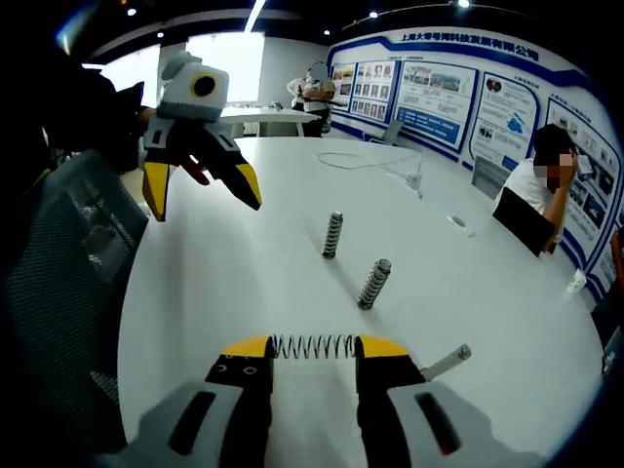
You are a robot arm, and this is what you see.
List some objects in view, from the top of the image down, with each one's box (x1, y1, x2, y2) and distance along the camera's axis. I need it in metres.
blue white poster: [350, 60, 397, 122], 2.582 m
blue white poster: [395, 61, 477, 151], 1.715 m
blue white poster: [332, 63, 356, 106], 3.130 m
metal rod: [420, 344, 471, 380], 0.098 m

